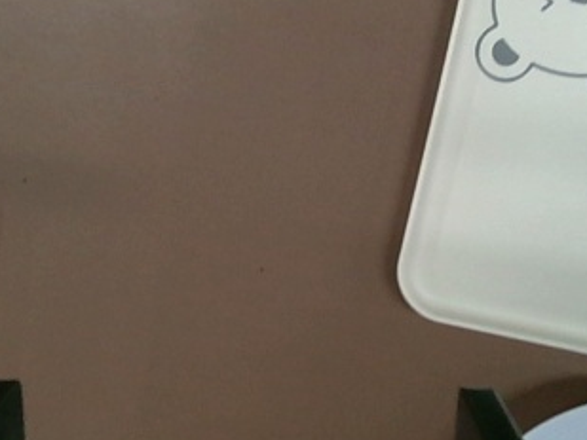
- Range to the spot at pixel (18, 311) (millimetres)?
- 508 millimeters
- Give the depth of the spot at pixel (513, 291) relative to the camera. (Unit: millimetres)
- 472 millimeters
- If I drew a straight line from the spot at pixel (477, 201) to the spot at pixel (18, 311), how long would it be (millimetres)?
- 315 millimeters
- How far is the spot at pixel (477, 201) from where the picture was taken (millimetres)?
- 461 millimeters
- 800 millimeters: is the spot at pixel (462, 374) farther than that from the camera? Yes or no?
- no
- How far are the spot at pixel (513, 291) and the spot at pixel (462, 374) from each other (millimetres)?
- 66 millimeters
